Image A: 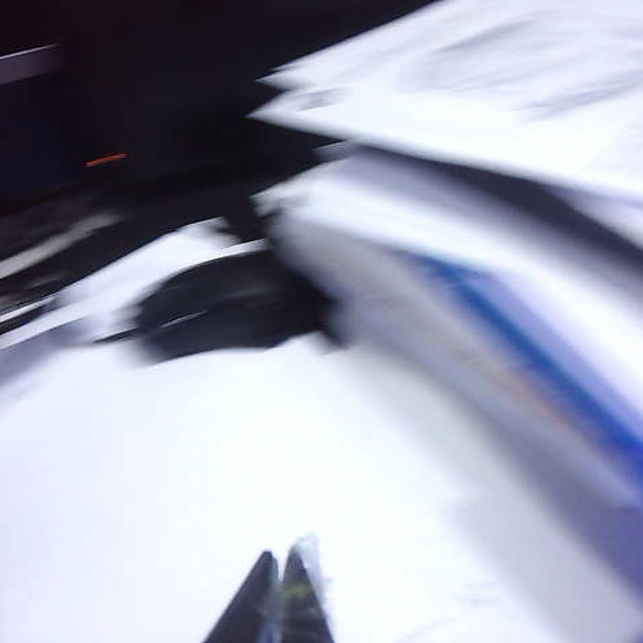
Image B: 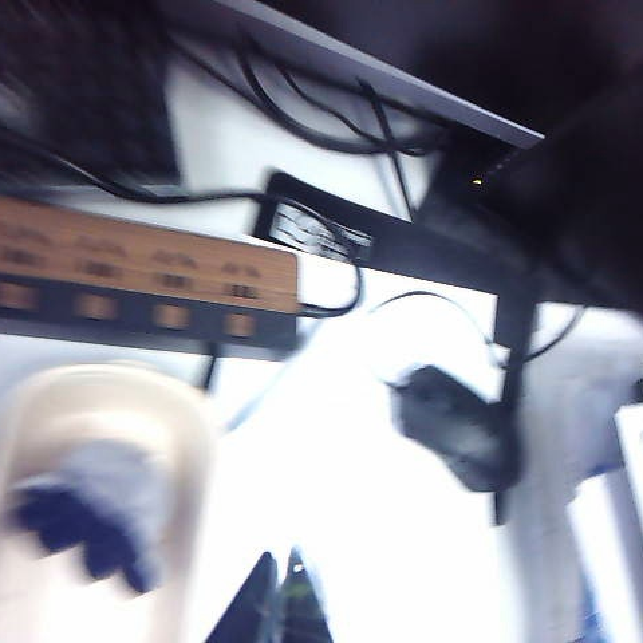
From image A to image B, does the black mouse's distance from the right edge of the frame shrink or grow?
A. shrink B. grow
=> A. shrink
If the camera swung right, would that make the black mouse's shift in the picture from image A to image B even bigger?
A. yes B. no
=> B. no
